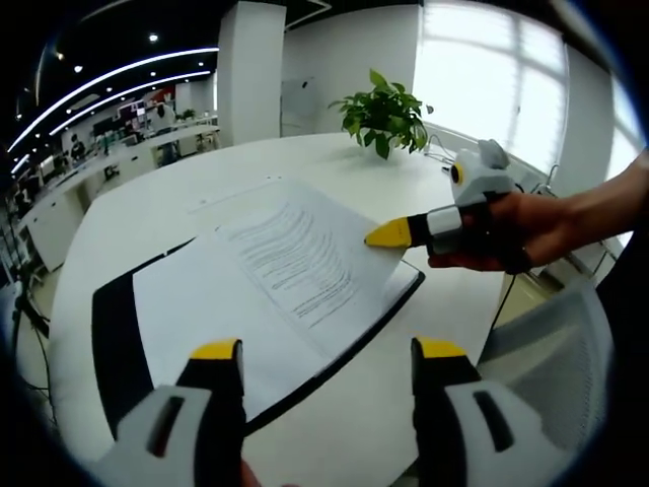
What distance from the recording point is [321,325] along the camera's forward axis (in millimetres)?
223

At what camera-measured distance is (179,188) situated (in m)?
0.526

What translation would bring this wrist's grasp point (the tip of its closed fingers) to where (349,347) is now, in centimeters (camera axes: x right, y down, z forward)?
(2.0, 5.0, 8.8)

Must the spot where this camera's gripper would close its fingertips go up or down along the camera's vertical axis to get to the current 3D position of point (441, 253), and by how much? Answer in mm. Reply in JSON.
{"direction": "up", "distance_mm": 48}

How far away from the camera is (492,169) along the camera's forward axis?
16.9 centimetres

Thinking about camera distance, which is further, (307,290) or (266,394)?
(307,290)

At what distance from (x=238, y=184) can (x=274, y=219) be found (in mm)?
242

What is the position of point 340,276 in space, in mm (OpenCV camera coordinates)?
(17, 44, 282)

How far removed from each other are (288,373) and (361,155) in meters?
0.864

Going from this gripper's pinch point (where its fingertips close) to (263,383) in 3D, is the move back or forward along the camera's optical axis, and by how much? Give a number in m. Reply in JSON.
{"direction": "forward", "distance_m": 0.050}

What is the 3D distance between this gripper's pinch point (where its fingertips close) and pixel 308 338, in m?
0.105

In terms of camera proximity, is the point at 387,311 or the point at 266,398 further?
the point at 387,311

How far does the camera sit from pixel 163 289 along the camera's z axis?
239 millimetres

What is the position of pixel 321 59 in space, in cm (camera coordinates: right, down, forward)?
(-7.4, -266.3, 224.6)

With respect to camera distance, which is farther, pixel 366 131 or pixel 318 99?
pixel 318 99

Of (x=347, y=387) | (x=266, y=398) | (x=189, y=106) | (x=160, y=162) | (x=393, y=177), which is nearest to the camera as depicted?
(x=266, y=398)

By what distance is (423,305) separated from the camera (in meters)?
0.260

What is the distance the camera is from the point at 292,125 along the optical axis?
3159 mm

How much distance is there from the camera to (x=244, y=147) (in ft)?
3.016

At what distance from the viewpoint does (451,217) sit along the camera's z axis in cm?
17.1

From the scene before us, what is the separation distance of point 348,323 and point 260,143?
41.56 inches

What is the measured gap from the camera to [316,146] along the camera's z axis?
0.954 m

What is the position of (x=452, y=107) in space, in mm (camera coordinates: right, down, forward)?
(1334, -1444, 1634)

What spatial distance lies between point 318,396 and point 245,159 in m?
0.802

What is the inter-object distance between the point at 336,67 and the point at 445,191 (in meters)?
2.745

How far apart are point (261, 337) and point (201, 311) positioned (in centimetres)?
8.8

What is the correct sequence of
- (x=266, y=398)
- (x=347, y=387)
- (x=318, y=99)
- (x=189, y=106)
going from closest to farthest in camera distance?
(x=266, y=398) < (x=347, y=387) < (x=318, y=99) < (x=189, y=106)
